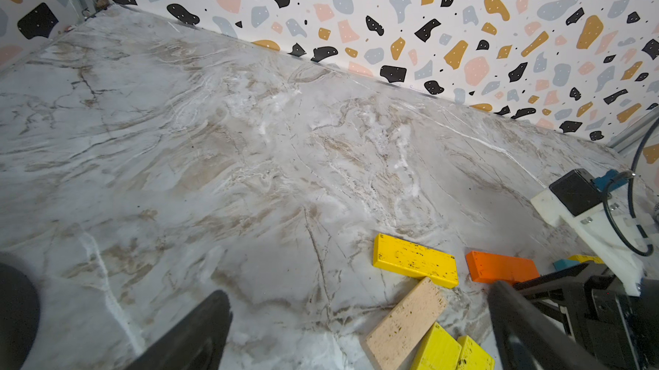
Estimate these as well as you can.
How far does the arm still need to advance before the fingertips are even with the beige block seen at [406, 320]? about 2.9 inches
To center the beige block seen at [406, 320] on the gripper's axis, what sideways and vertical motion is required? right by 1.9 inches / down by 5.1 inches
